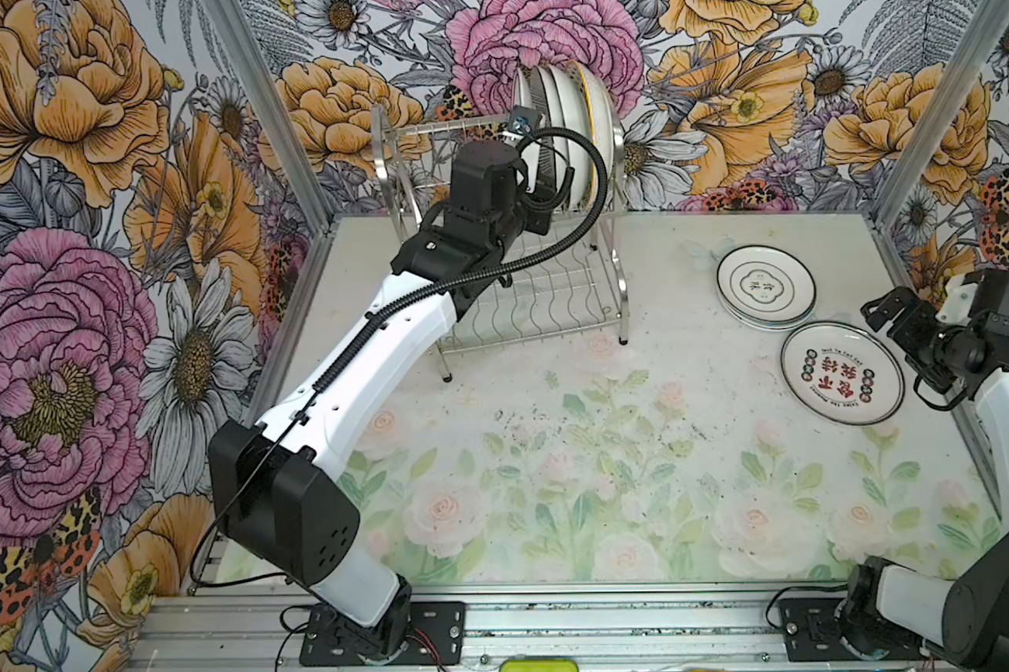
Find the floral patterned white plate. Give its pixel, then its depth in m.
(832, 366), 1.008 m
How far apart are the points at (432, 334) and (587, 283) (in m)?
0.55
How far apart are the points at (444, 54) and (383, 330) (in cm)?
65.5
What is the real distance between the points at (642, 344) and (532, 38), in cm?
55.3
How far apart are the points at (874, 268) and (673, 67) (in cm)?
56.1
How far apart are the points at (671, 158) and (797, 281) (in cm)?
33.8
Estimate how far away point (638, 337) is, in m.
1.05
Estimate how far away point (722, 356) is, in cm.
102.8
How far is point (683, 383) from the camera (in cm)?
99.3
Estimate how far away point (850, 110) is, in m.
1.09
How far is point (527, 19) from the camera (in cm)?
95.9
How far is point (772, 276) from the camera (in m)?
1.11
